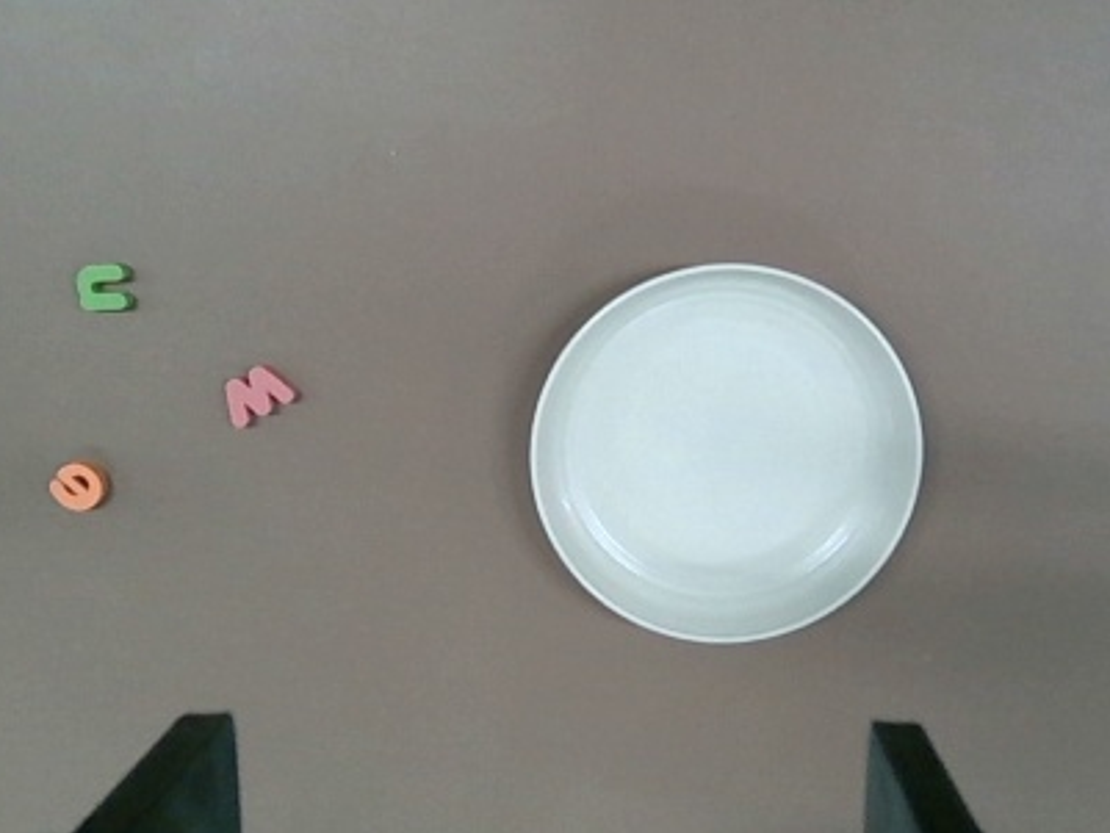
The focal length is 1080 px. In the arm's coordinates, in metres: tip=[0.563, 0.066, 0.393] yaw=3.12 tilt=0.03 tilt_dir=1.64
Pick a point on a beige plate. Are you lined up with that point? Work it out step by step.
Beige plate: at (726, 455)
Going straight down, the gripper lands at: (601, 361)
Error right in the picture ~ 0.065 m
Error up in the picture ~ -0.051 m
Picture right, in the arm's axes = (cos(yaw), sin(yaw)) = (cos(3.12), sin(3.12)) = (-1.000, 0.022)
Picture up, in the arm's axes = (-sin(yaw), cos(yaw)) = (-0.022, -1.000)
Move = error right * picture right + error up * picture up = 0.065 * (-1.000, 0.022) + (-0.051) * (-0.022, -1.000) = (-0.064, 0.052) m
Target = tip + move = (0.563, 0.066) + (-0.064, 0.052) = (0.499, 0.118) m
Distance to move = sqrt((-0.064)**2 + 0.052**2) = 0.082 m
Lined up (within 0.02 m)? 0.082 >= 0.02, so no
